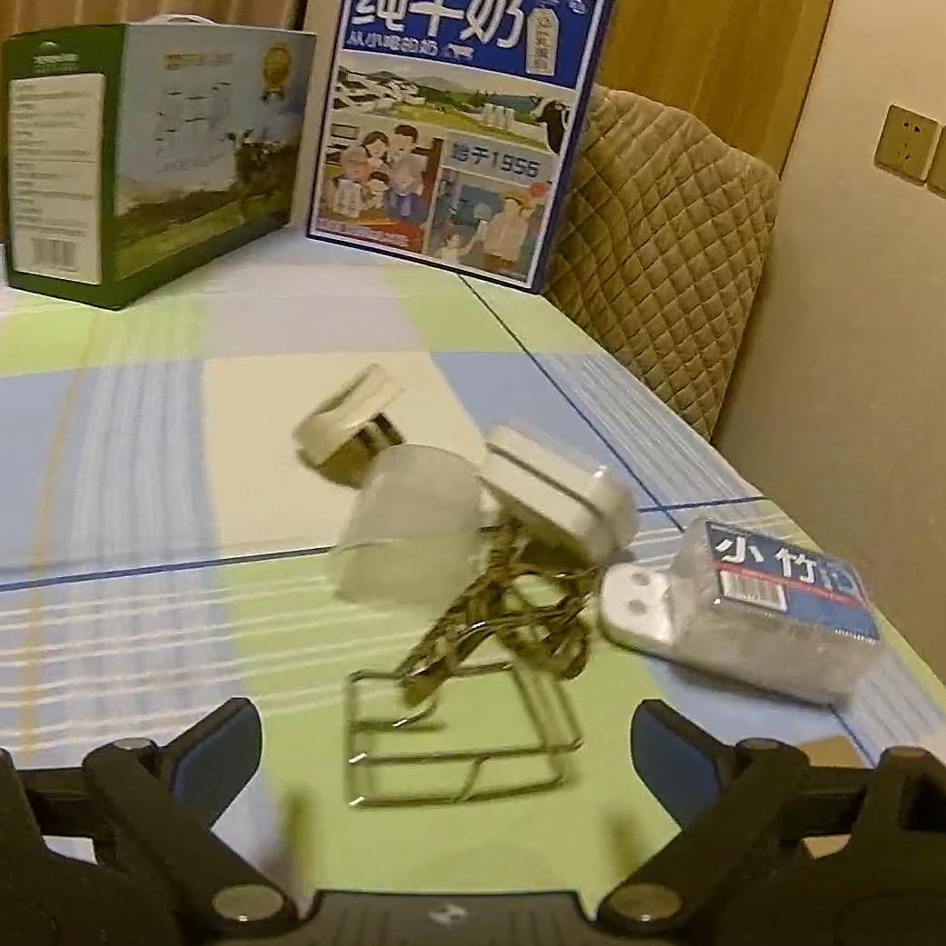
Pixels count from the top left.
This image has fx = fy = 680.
Input: If a robot planned a grasp for the green milk carton at 149,144 assuming it was the size of the white charger block at 568,501, would it overestimate or underestimate the object's width?
Output: underestimate
Input: If the green milk carton at 149,144 were tagged 'small' and the white charger block at 568,501 tagged 'large', would the tags be wrong?
Output: yes
Input: Which way should the camera pan to push the green milk carton at 149,144 further from the centre of the view, right or left?
Output: right
